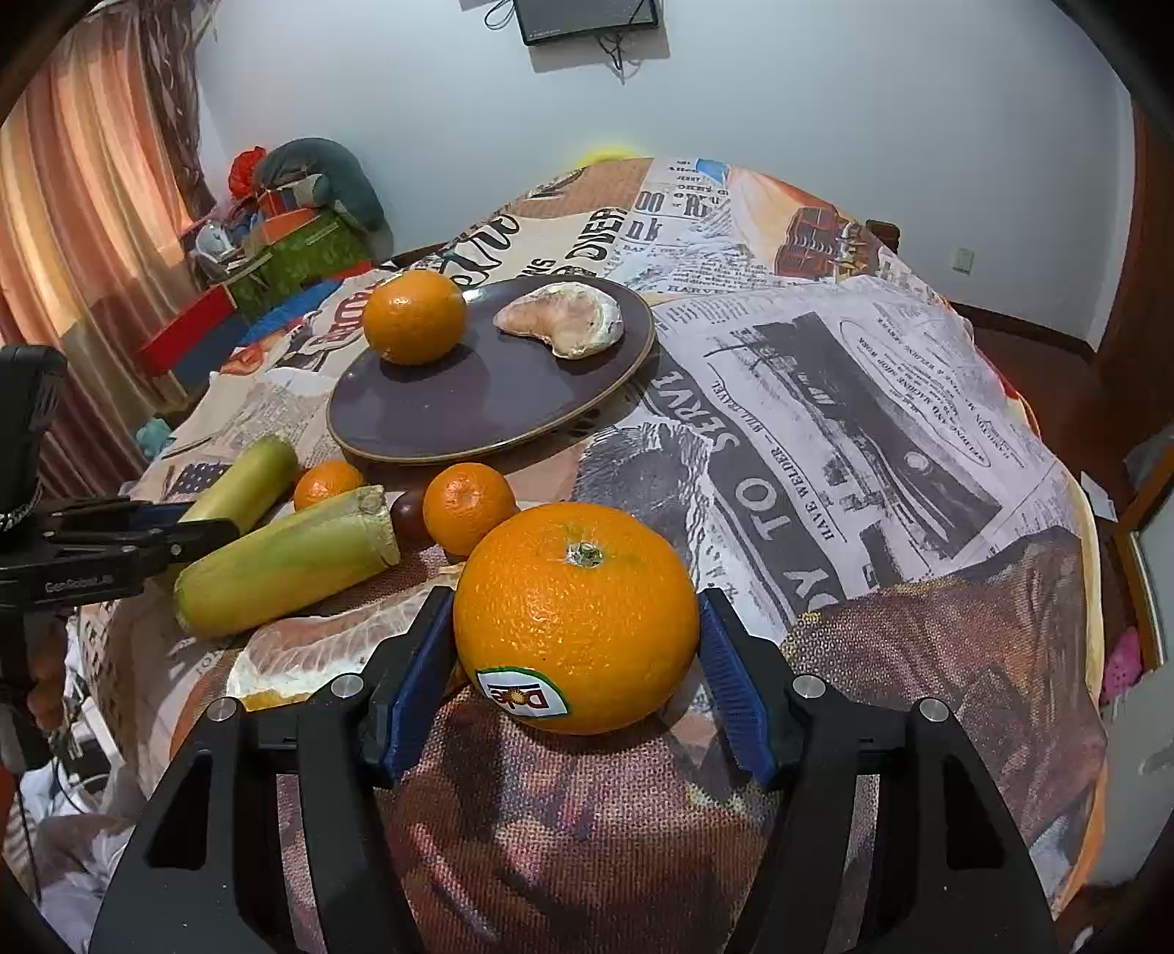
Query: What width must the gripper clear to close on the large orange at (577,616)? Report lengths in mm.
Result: Approximately 58 millimeters.
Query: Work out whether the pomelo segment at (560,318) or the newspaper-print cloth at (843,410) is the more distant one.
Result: My answer is the pomelo segment.
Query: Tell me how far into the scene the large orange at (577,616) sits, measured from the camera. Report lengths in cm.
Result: Its depth is about 9.3 centimeters.
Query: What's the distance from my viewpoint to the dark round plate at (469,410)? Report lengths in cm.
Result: Depth: 23.3 centimeters.
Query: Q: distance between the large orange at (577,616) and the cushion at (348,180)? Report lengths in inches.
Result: About 70.5 inches apart.
